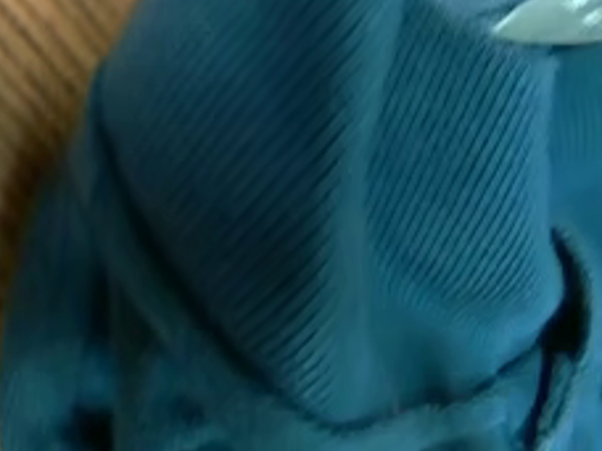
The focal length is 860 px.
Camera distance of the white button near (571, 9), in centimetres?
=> Its depth is about 15.8 centimetres.
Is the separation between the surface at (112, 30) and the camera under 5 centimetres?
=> no
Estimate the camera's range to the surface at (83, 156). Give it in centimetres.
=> The surface at (83, 156) sits about 11.8 centimetres away.
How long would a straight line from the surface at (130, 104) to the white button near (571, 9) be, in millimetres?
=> Estimated: 87 millimetres.
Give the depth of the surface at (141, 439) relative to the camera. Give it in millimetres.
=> Close to 130 millimetres.
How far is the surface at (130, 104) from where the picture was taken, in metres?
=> It's about 0.115 metres away.
